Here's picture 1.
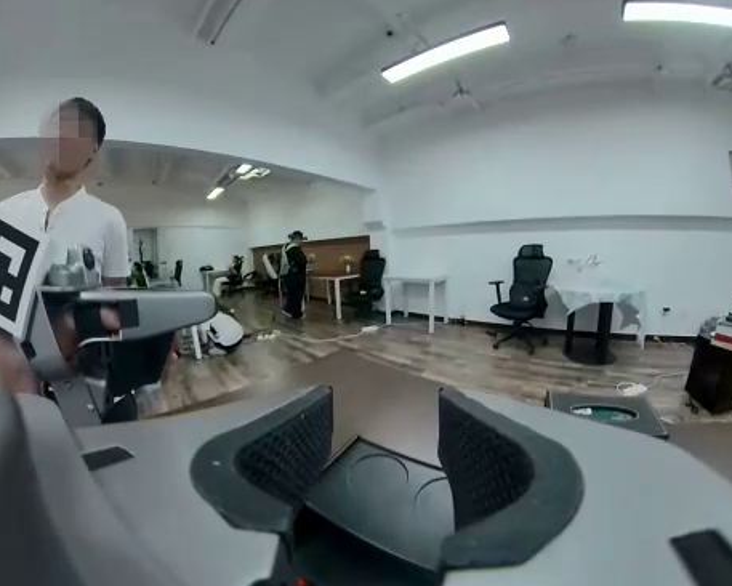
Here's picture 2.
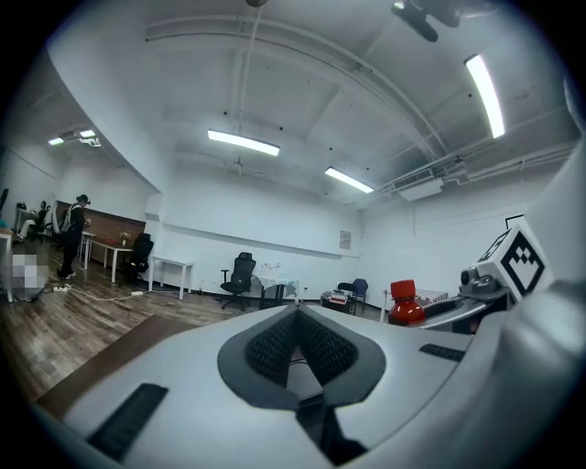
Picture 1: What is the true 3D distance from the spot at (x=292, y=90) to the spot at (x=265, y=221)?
4.55 meters
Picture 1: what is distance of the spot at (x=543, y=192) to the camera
2.45 meters
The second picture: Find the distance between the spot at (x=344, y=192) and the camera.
4.20 meters
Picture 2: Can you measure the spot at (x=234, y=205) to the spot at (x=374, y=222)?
4.31 meters
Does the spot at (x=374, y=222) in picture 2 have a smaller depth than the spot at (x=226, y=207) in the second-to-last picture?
yep
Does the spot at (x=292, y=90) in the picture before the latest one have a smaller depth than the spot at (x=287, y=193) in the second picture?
yep
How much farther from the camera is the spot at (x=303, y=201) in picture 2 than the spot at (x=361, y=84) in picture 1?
1.46 meters
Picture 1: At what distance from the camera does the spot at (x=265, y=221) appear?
6.54 meters
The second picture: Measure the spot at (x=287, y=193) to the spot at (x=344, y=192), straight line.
1.84 meters
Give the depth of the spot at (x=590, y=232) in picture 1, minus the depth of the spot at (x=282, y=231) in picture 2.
-1.52 meters
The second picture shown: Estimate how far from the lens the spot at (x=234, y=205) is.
3.33 meters
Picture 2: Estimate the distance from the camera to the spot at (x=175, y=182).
2.80 meters
